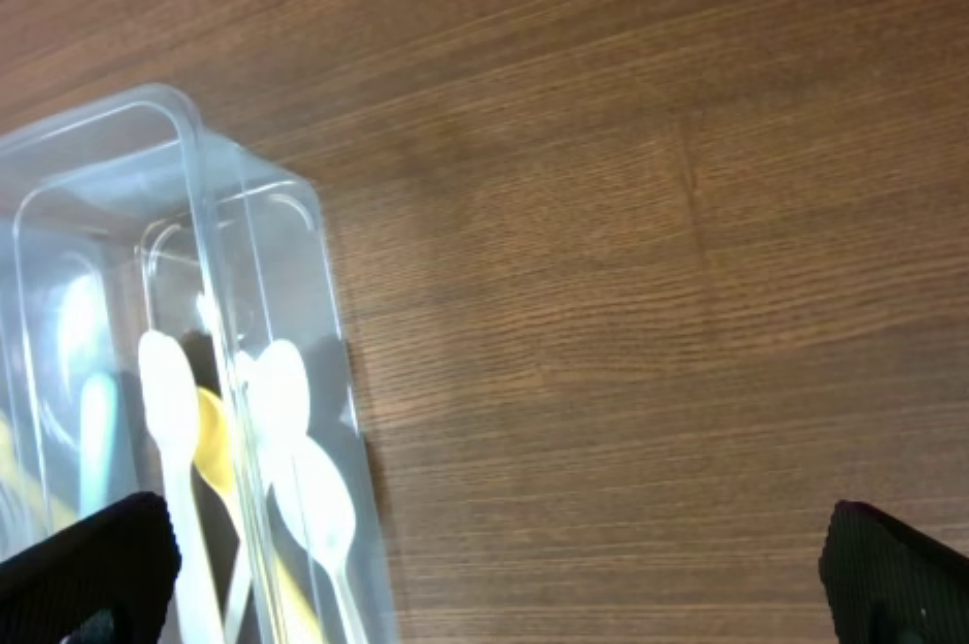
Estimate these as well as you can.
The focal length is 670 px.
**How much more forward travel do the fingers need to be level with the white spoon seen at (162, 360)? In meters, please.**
0.207 meters

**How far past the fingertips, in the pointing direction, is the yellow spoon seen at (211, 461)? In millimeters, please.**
184 millimeters

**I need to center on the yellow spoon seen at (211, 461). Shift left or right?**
Left

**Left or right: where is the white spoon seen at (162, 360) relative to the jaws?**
Left

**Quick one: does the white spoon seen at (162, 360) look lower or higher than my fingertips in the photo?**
Higher

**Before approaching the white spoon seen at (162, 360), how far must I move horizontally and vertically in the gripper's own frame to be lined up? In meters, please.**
Left: 0.165 meters, down: 0.097 meters

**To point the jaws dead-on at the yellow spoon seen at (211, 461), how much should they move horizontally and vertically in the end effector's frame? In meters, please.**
Left: 0.139 meters, down: 0.139 meters

